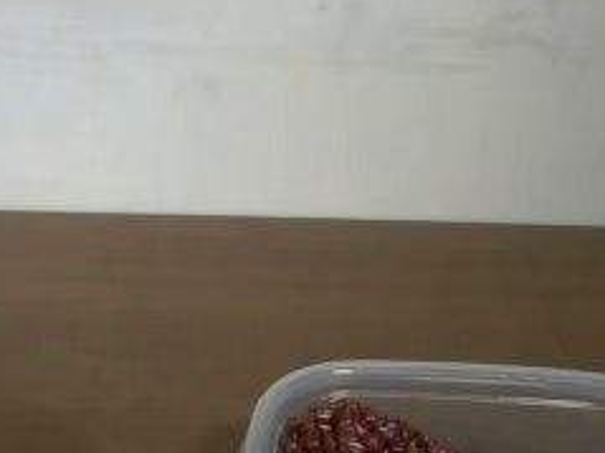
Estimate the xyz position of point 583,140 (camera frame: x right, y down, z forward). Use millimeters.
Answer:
(196, -59, 610)

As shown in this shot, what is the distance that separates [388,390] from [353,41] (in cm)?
33.2

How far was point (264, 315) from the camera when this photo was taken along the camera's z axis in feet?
1.638

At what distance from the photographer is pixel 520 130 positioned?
60.7 cm

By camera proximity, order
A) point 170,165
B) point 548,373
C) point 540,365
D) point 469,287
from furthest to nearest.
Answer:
point 170,165
point 469,287
point 540,365
point 548,373

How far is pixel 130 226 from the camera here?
24.24 inches

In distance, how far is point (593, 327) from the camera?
498mm

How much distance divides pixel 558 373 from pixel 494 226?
325 millimetres

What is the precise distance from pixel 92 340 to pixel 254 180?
209 mm

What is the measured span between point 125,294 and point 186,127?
152 millimetres

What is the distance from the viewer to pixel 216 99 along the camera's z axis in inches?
23.76

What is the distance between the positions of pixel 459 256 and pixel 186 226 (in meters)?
0.200

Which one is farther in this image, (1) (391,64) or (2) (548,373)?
(1) (391,64)

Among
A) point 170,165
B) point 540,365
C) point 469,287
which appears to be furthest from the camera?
point 170,165

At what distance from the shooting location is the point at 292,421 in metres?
0.296

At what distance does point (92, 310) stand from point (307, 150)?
207 millimetres

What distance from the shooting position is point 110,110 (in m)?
0.607

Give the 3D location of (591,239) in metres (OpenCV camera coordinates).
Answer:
(0.205, 0.011, 0.614)

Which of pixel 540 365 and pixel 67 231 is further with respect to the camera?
pixel 67 231

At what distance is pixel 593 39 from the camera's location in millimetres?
582

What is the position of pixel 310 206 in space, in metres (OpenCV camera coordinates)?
(0.004, -0.014, 0.635)

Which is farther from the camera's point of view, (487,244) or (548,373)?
(487,244)

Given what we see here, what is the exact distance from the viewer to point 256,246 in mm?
587
